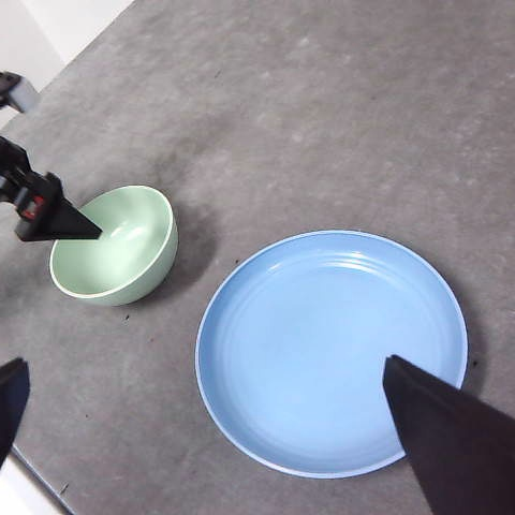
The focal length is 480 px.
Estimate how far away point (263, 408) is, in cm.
37.1
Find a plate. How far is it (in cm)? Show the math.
Location: (332, 349)
Edges: (244, 452), (411, 250)
Apparent size = √((411 - 244)² + (452 - 250)²) = 262 px
Physical size ≈ 19.5 cm
Depth = focal length · physical size / apparent size = 480 · 19.5 / 262 = 35.7 cm
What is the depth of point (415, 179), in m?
0.443
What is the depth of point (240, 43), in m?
0.687
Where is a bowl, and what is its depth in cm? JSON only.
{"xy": [118, 247], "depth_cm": 52.7}
